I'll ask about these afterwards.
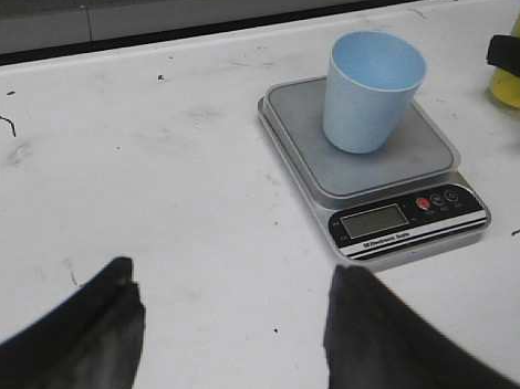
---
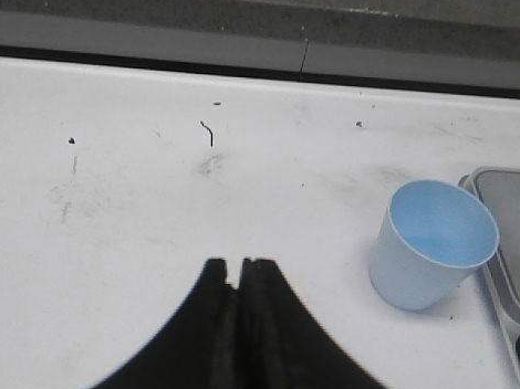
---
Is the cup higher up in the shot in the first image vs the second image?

yes

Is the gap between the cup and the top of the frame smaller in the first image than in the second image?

yes

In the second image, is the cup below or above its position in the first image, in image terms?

below

